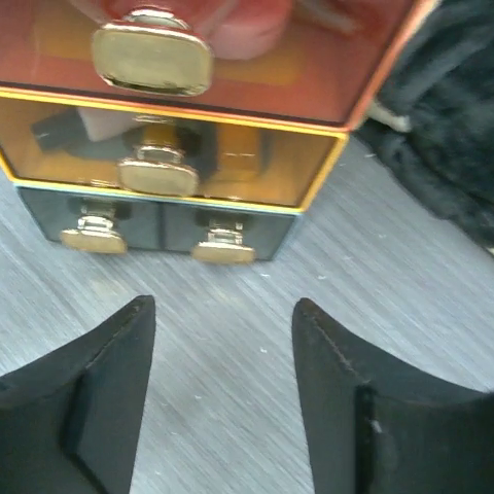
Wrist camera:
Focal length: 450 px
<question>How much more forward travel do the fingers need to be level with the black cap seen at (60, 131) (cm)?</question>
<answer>8.8 cm</answer>
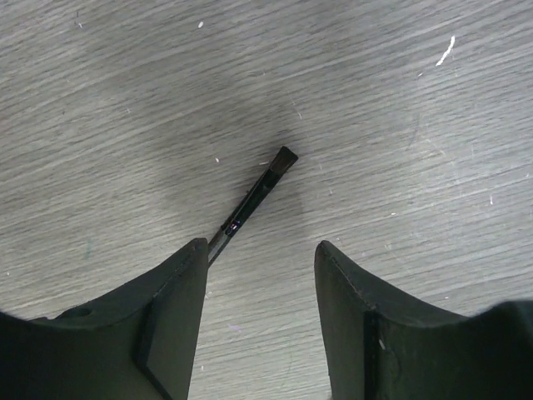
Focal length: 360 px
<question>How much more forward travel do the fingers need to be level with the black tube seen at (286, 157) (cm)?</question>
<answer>3.8 cm</answer>
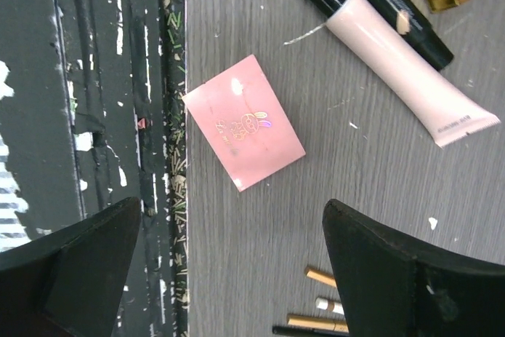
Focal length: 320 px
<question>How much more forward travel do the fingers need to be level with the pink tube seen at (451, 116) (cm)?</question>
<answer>7.0 cm</answer>
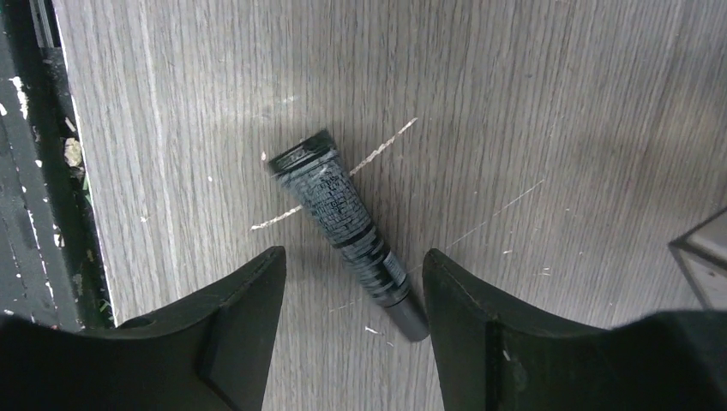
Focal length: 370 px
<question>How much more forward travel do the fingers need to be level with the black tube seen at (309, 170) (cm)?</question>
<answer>1.5 cm</answer>
